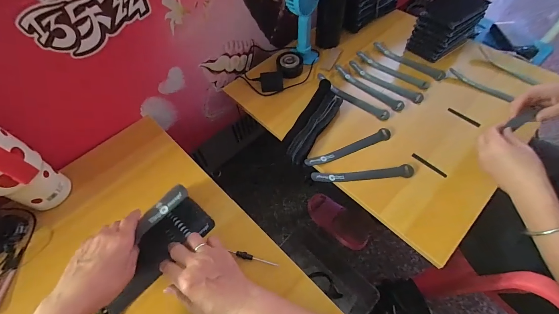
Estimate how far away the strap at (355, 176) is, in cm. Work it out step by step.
Edge pixels: (310, 177), (414, 170)
Physical span ≈ 20.2 cm
Span in the image = √((414 − 310)² + (177 − 170)²) = 104 px
Focal length ≈ 260 px
Depth = focal length × physical span ÷ span in the image = 260 × 20.2 ÷ 104 = 50.5 cm
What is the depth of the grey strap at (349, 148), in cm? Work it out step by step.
Edge pixels: (305, 164), (390, 132)
Physical span ≈ 18.9 cm
Span in the image = √((390 − 305)² + (164 − 132)²) = 91 px
Depth = focal length × physical span ÷ span in the image = 260 × 18.9 ÷ 91 = 54.0 cm
